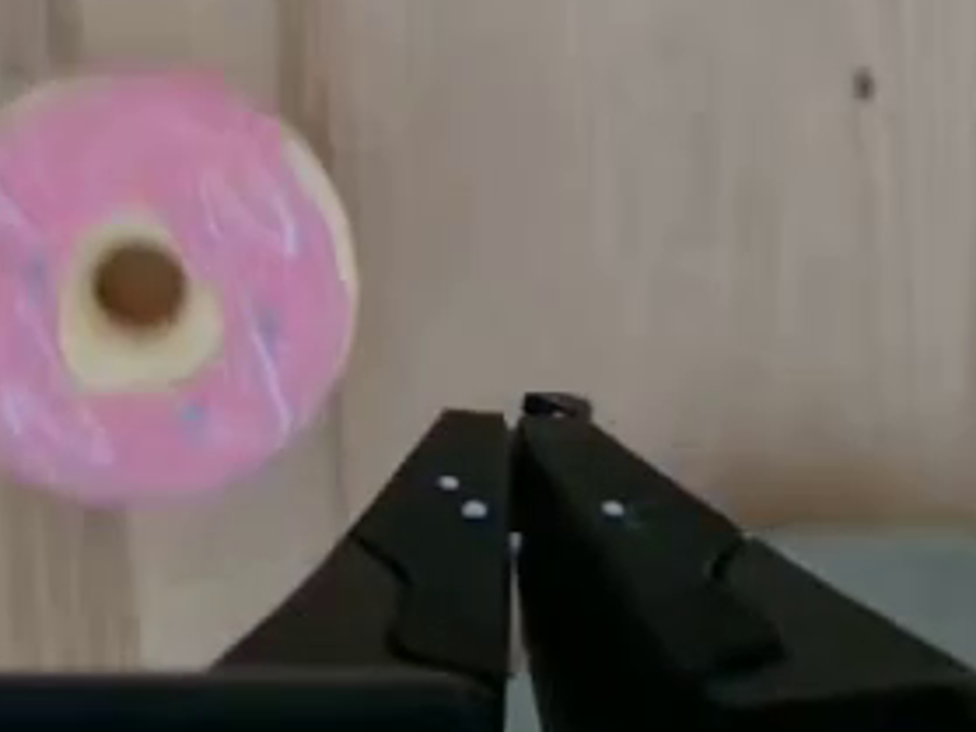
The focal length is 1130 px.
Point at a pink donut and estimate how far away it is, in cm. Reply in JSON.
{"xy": [131, 173], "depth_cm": 19.6}
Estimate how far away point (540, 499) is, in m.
0.086
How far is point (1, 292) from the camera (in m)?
0.198
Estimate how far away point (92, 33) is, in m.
0.217
